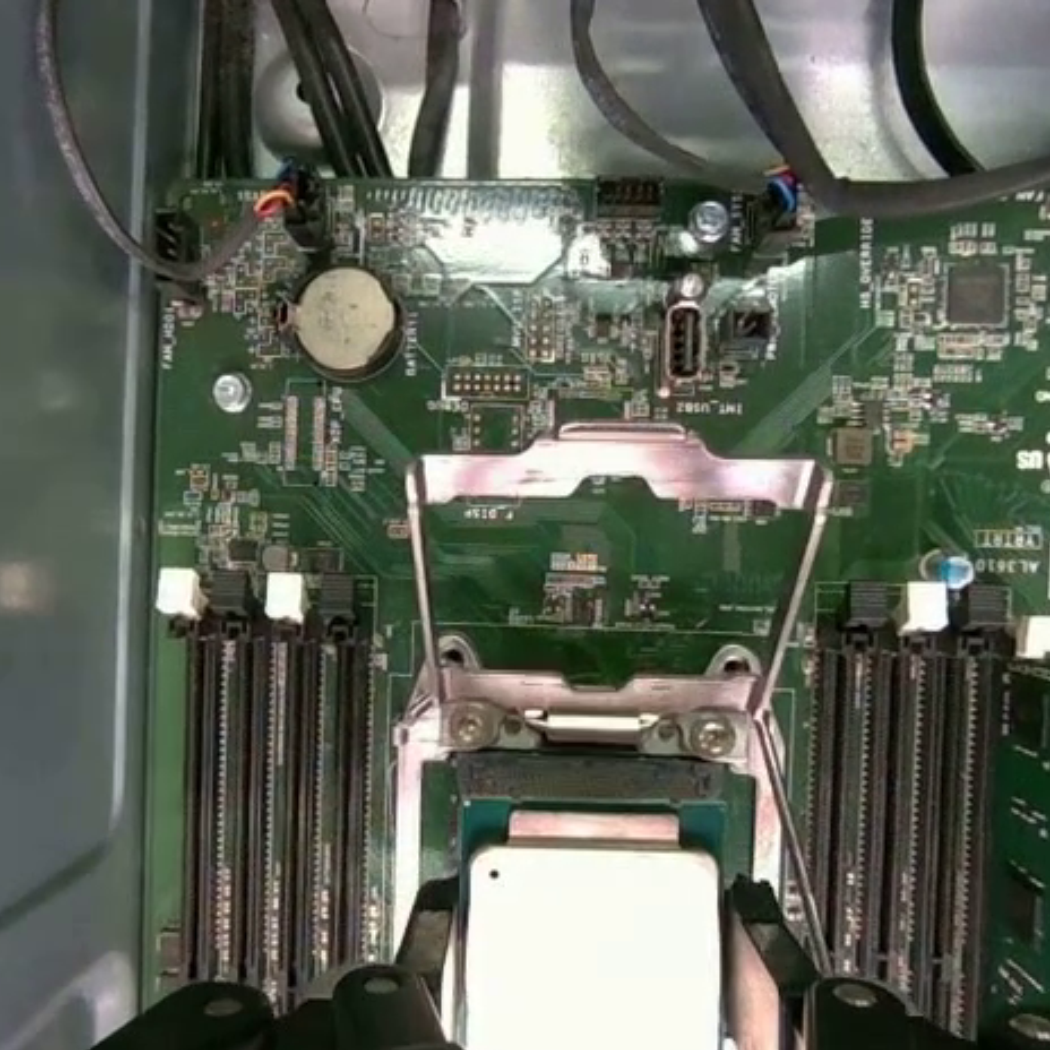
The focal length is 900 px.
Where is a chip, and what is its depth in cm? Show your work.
Location: (974, 283)
Edges: (977, 263), (977, 326)
Apparent span = 326 - 263 = 63 px
Real span ≈ 1.2 cm
Distance = focal length * real span / apparent span = 900 * 1.2 / 63 = 17.1 cm
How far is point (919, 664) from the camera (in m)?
0.169
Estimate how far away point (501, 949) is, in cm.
14.4
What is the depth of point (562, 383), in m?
0.177
